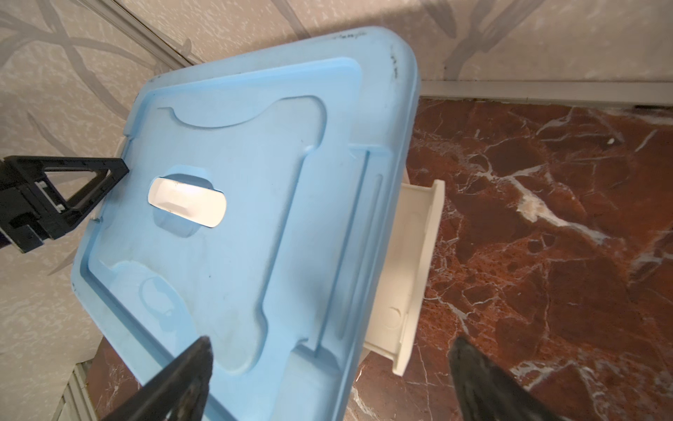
- From fingertips to the blue lid, what's the distance?
(A) 2 centimetres
(B) 13 centimetres
(C) 4 centimetres
(D) 7 centimetres
- (B)
